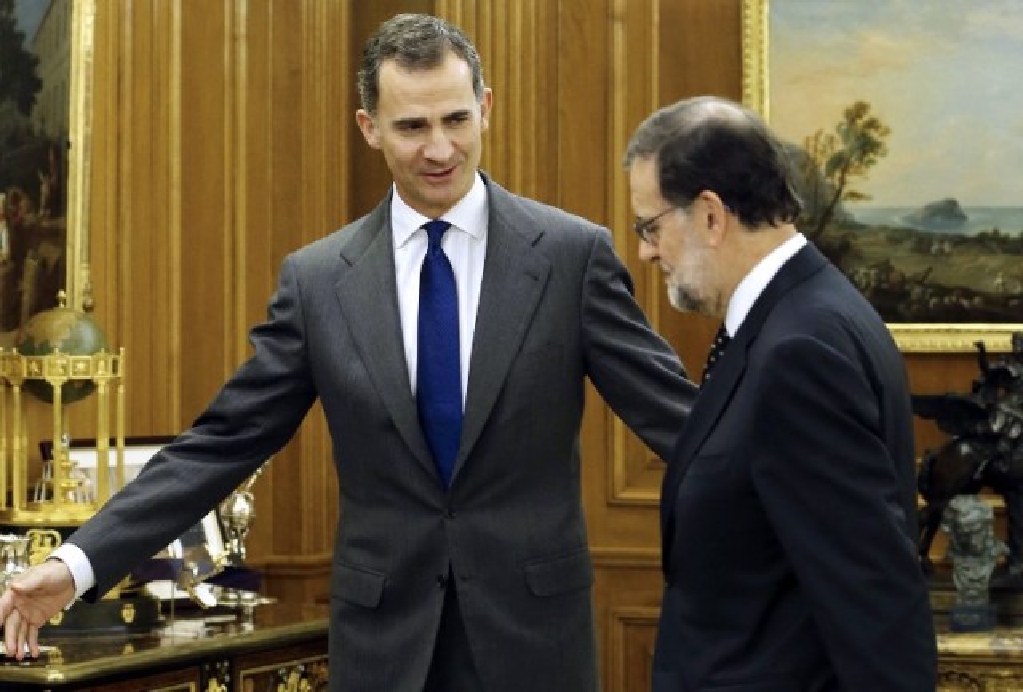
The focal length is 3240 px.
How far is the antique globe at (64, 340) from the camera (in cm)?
883.3
